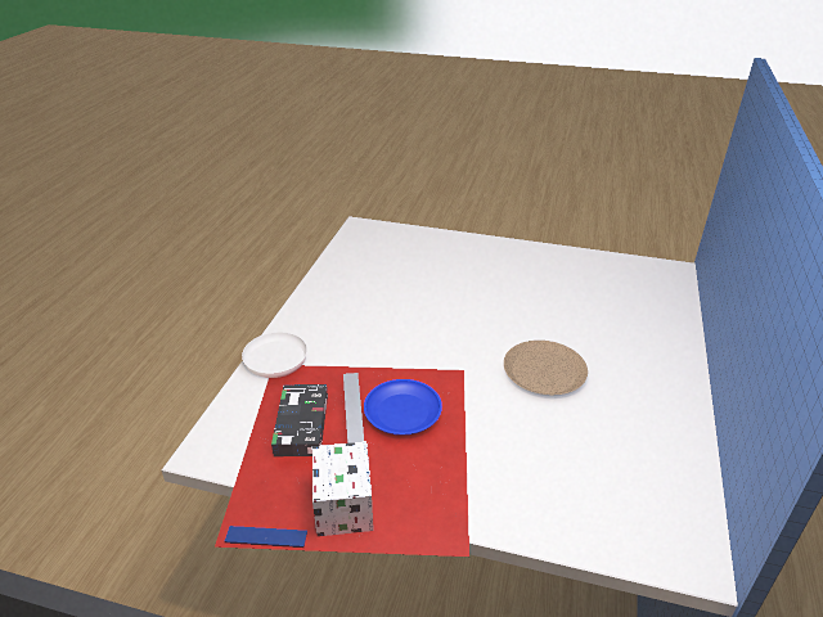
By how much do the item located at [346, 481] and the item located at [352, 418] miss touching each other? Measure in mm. roughly 41 mm
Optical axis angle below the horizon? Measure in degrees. roughly 36°
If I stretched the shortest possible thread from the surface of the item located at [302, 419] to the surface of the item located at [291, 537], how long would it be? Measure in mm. roughly 133 mm
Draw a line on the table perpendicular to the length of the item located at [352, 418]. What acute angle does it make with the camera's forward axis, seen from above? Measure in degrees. roughly 83°
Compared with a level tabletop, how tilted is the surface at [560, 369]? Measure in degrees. roughly 0°
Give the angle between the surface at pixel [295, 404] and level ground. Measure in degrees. roughly 0°
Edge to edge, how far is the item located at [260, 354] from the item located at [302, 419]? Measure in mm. roughly 45 mm
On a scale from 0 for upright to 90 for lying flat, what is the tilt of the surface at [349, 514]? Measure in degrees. roughly 0°
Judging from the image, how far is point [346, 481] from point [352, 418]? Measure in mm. roughly 185 mm
